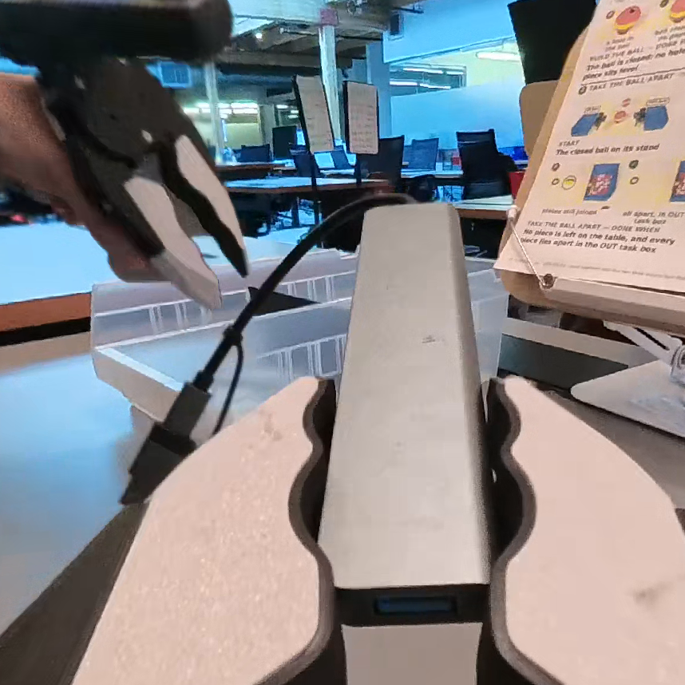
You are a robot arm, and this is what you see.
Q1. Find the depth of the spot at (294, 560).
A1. It's about 3.2 inches away.

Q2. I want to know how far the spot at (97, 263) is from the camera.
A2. That's 42.7 inches.

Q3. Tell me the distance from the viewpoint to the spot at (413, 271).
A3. Approximately 6.3 inches.

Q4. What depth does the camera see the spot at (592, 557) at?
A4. The spot at (592, 557) sits about 3.1 inches away.

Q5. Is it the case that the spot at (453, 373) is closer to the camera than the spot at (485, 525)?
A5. nope

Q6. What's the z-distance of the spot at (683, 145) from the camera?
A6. Roughly 16.2 inches.

